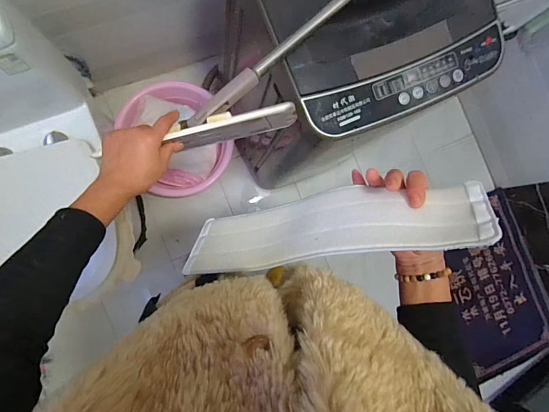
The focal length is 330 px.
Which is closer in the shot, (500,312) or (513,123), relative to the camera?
(513,123)

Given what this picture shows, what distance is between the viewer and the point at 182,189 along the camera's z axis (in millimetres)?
1250

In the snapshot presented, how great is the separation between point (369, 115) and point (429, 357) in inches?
17.88

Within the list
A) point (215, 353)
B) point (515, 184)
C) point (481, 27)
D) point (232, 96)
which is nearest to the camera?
point (215, 353)

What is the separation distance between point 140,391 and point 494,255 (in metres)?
1.716

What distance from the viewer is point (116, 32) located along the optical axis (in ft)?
3.459

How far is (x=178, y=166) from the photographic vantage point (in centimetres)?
123.1

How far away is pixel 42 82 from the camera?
0.864 metres

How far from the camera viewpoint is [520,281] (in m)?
1.531

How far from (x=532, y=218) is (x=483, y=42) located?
1269 mm

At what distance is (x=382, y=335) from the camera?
11.22 inches

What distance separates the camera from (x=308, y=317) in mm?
279

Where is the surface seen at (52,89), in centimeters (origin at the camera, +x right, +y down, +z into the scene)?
(-61.2, -31.9, 89.1)

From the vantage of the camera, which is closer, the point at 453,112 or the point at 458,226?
the point at 458,226

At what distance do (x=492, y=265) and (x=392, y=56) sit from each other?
1.280 metres

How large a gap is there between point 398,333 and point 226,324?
153 millimetres

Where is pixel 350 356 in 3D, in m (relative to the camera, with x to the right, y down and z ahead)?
(0.054, 0.107, 0.235)

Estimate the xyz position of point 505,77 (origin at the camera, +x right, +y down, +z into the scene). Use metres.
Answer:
(0.902, -0.502, 1.300)

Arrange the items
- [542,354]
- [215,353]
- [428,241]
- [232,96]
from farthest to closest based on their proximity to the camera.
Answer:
[542,354]
[232,96]
[428,241]
[215,353]

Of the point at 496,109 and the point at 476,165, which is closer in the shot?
the point at 496,109

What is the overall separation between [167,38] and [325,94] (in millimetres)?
853

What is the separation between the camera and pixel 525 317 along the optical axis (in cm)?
150.6

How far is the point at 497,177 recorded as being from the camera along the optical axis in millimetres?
1541
